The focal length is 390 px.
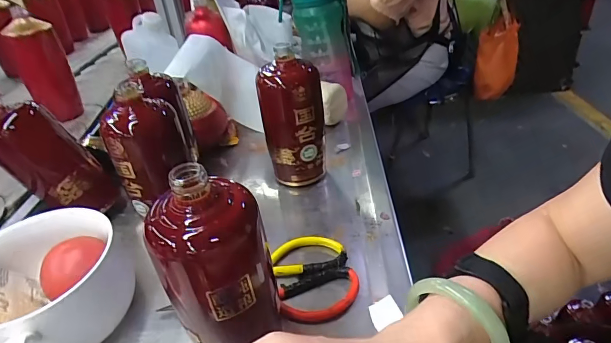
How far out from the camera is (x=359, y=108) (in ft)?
2.523

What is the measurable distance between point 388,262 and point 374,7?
1088mm

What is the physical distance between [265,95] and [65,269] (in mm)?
292

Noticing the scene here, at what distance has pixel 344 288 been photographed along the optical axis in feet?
1.338

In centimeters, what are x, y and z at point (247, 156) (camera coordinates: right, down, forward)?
(-9.9, -2.6, 66.8)

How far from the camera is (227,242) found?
0.881 feet

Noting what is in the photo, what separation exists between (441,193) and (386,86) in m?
0.627

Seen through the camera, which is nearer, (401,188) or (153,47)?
(153,47)

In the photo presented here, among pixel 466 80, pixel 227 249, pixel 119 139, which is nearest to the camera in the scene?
pixel 227 249

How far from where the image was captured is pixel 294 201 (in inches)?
22.17

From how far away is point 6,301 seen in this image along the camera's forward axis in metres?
0.354

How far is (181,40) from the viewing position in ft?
2.796

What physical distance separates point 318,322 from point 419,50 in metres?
1.275

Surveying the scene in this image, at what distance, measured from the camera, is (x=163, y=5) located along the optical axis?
80.3cm

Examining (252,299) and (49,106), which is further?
(49,106)

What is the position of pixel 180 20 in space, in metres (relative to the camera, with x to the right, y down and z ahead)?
(-0.260, -0.315, 0.813)

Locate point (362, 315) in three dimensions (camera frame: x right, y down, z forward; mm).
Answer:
(56, 142, 385)

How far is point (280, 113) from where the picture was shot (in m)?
0.525

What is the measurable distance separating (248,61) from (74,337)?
1.666 feet

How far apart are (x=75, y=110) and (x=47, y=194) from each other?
0.354 metres

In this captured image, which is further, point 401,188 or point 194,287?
point 401,188

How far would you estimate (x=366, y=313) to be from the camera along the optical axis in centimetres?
38.5

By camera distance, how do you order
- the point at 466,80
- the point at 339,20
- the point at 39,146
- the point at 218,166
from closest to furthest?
1. the point at 39,146
2. the point at 218,166
3. the point at 339,20
4. the point at 466,80
